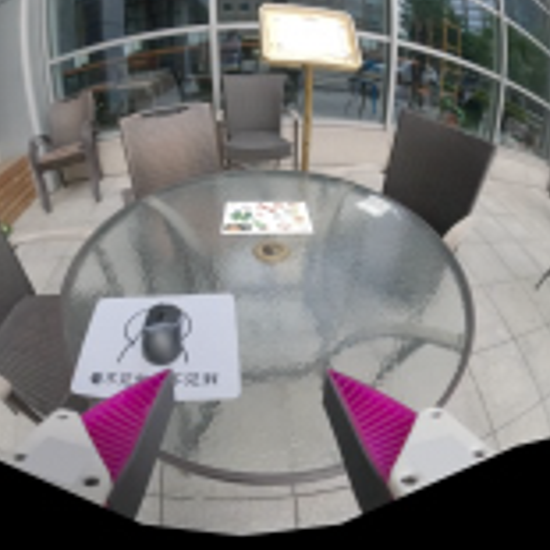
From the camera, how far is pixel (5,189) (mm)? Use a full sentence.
The z-distance from the camera to pixel (5,189) is 2011 mm.
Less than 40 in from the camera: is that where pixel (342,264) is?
Yep
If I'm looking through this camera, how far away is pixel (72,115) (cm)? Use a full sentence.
Seen from the camera, pixel (72,115) lies at a depth of 223.3 cm.
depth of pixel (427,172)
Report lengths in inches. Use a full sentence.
The depth of pixel (427,172) is 49.9 in.
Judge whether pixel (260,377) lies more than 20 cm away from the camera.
Yep
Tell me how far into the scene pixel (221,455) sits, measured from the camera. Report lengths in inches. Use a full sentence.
The camera is separated from pixel (221,455) by 13.7 in.
